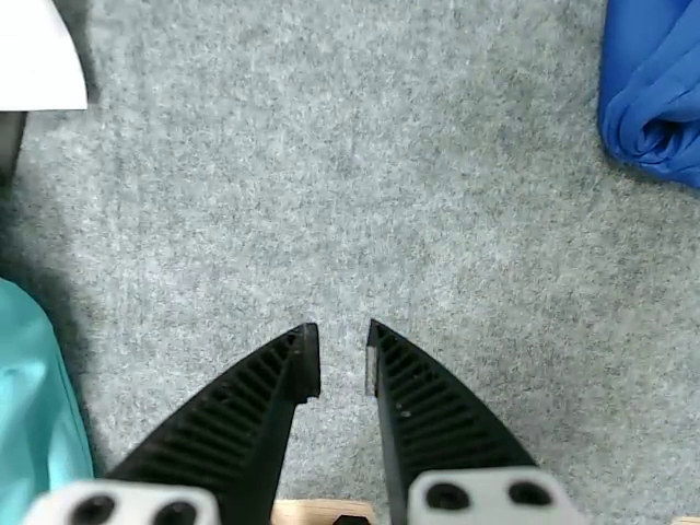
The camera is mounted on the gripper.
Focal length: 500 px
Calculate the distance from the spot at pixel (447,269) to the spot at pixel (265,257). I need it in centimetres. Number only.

7.9

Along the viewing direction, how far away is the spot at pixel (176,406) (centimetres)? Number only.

23.3

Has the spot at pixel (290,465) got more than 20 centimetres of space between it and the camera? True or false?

true

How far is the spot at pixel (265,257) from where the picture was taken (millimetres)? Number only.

212

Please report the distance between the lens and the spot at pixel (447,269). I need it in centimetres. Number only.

21.5

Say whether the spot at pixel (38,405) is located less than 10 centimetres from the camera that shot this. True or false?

false

